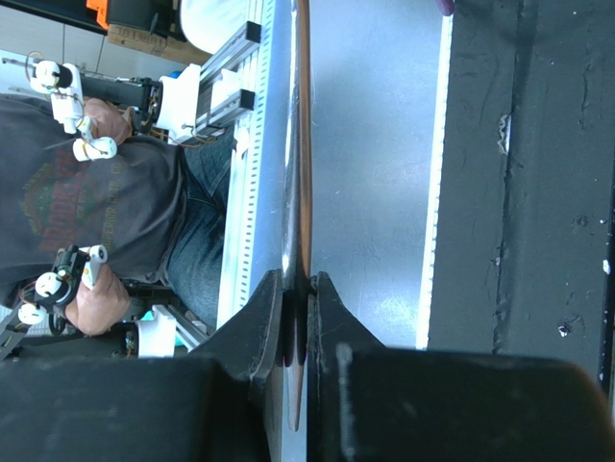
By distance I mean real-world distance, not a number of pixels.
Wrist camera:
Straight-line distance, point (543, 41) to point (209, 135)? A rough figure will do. about 725 mm
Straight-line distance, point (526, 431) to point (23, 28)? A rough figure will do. about 4653 mm
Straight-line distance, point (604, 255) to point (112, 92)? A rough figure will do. about 875 mm
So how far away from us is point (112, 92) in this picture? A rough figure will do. about 831 mm
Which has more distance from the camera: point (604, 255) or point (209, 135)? point (209, 135)
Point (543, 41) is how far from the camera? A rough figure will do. about 265 mm
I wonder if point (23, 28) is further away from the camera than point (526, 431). yes
